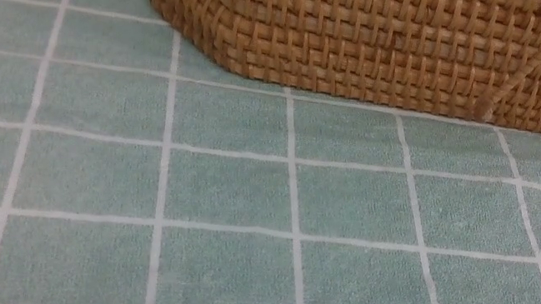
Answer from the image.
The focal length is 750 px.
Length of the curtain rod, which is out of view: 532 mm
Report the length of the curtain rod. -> 532 mm
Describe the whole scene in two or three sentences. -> A brown woven wicker basket sits at the top right, only partly in view. It rests on a pale green cloth patterned with a grid of white lines. Nothing else is clearly visible.
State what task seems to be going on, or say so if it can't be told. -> Can't be told from this photo
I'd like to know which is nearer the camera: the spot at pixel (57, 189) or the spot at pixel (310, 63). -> The spot at pixel (57, 189).
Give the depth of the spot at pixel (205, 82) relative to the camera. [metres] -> 0.320 metres.
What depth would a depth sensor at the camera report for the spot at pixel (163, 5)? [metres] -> 0.342 metres.
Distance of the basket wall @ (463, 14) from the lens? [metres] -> 0.282 metres.
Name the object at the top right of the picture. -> A woven wicker basket
